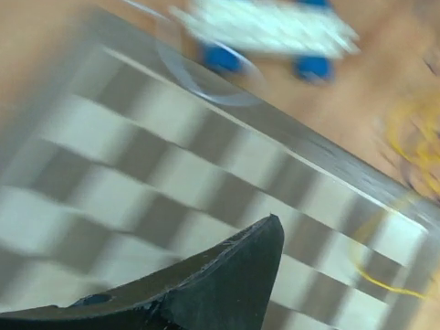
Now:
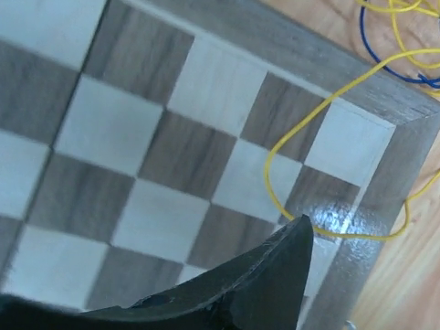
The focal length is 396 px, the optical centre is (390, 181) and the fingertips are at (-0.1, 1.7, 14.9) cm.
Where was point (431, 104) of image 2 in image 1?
out of view
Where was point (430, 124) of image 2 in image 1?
out of view
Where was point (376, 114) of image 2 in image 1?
[414, 221]
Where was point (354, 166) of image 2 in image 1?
[401, 252]
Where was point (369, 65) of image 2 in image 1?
[407, 189]
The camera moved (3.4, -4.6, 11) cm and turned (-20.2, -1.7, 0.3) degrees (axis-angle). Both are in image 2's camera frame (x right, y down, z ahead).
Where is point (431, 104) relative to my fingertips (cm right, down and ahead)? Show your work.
Match in image 1: out of view, so can't triangulate
Estimated depth ≈ 19.3 cm
Right of the camera = (x - centre x) × depth / focal length = (431 - 390) × 19.3 / 396 = 2.0 cm
Down from the camera = (y - centre y) × depth / focal length = (104 - 181) × 19.3 / 396 = -3.8 cm
From the fingertips = (right, down, depth) - fingertips = (2.0, -3.8, 19.3) - (-0.1, 1.7, 14.9) = (2.1, -5.5, 4.4) cm
If I closed now, would that point be between the fingertips? no
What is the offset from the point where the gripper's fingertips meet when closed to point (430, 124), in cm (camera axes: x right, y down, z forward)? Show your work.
Match in image 1: out of view, so can't triangulate
Estimated depth ≈ 19.5 cm
Right of the camera = (x - centre x) × depth / focal length = (430 - 390) × 19.5 / 396 = 2.0 cm
Down from the camera = (y - centre y) × depth / focal length = (124 - 181) × 19.5 / 396 = -2.8 cm
From the fingertips = (right, down, depth) - fingertips = (2.0, -2.8, 19.5) - (-0.1, 1.7, 14.9) = (2.1, -4.5, 4.6) cm
If I closed now, would that point be between the fingertips? no
